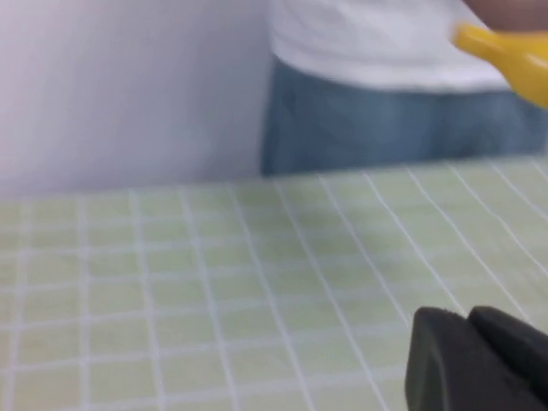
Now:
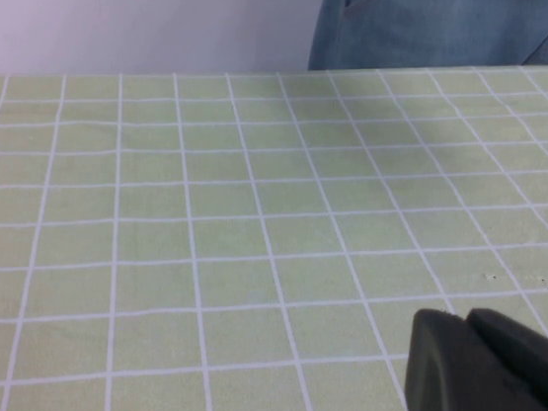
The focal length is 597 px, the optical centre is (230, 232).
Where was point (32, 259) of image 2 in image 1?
[4, 409]
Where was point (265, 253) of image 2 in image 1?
[225, 384]
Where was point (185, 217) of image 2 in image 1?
[149, 352]
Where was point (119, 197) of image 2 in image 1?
[86, 332]
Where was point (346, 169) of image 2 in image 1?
[297, 287]
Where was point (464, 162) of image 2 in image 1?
[403, 273]
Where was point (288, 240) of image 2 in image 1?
[247, 369]
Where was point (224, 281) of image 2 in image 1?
out of view
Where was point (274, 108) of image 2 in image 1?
[228, 224]
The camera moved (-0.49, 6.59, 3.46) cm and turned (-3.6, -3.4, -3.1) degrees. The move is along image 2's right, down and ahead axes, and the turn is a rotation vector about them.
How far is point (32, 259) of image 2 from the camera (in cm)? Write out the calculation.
Match in image 1: (4, 409)
Lens distortion: small
Without the rotation = (4, 409) rotated by (3.6, 3.4, 3.1) degrees = (39, 355)
Disparity in y = 355 - 259 = 96 px
Pixels from centre = 355 - 232 = 123 px
Depth = (focal length * move down - pixels from centre * move ahead) / disparity = (597 * 6.59 - 123 * 3.46) / 96 = (3934.23 - 425.58) / 96 = 3508.65 / 96 = 36.5 cm
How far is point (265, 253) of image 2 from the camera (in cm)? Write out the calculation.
Match in image 1: (225, 384)
Lens distortion: small
Without the rotation = (225, 384) rotated by (3.6, 3.4, 3.1) degrees = (253, 345)
Disparity in y = 345 - 253 = 92 px
Pixels from centre = 345 - 232 = 113 px
Depth = (focal length * move down - pixels from centre * move ahead) / disparity = (597 * 6.59 - 113 * 3.46) / 92 = (3934.23 - 390.98) / 92 = 3543.25 / 92 = 38.5 cm
